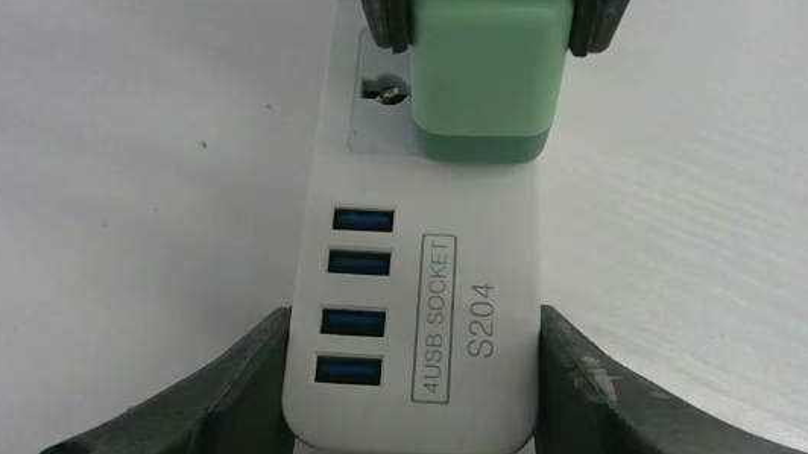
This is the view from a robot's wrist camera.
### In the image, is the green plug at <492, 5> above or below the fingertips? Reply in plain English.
In the image, the green plug at <492, 5> is above the fingertips.

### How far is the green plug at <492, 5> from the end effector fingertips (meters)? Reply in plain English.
Measured at the fingertips, my distance to the green plug at <492, 5> is 0.077 m.

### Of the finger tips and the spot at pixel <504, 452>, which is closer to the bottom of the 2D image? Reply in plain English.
The spot at pixel <504, 452> is nearer the bottom of the 2D image than the finger tips.

